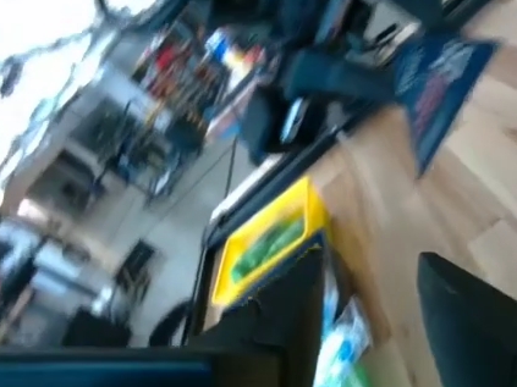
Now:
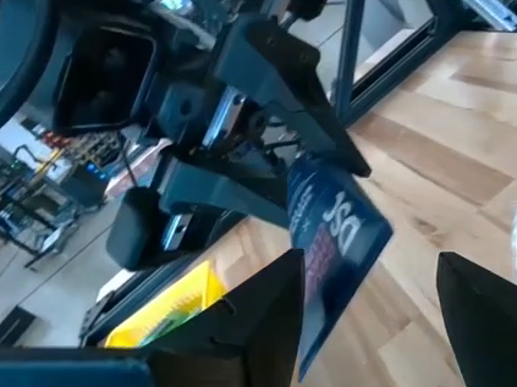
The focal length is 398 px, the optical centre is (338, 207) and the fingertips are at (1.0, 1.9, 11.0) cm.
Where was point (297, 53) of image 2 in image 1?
out of view
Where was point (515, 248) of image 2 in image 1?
out of view
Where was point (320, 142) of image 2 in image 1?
[429, 15]
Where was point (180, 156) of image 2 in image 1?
[299, 47]
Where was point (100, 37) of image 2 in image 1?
out of view
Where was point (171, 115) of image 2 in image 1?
[290, 15]
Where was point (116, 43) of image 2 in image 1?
out of view
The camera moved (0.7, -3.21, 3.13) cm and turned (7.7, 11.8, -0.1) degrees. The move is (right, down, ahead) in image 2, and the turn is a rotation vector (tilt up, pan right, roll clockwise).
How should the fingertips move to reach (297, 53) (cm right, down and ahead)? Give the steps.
In image 1: out of view, so can't triangulate
Depth ≈ 18.7 cm
Right of the camera = (x − centre x) × depth ÷ focal length = (297 − 338) × 18.7 ÷ 398 = -1.9 cm
Down from the camera = (y − centre y) × depth ÷ focal length = (53 − 207) × 18.7 ÷ 398 = -7.2 cm
From the fingertips = (right, down, depth) − fingertips = (-1.9, -7.2, 18.7) − (1.0, 1.9, 11.0) = (-2.9, -9.1, 7.7) cm
Between the fingers? no
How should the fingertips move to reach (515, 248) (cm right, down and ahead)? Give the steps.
In image 1: out of view, so can't triangulate
Depth ≈ 27.6 cm
Right of the camera = (x − centre x) × depth ÷ focal length = (515 − 338) × 27.6 ÷ 398 = 12.3 cm
Down from the camera = (y − centre y) × depth ÷ focal length = (248 − 207) × 27.6 ÷ 398 = 2.8 cm
From the fingertips = (right, down, depth) − fingertips = (12.3, 2.8, 27.6) − (1.0, 1.9, 11.0) = (11.3, 0.9, 16.6) cm
Between the fingers? no
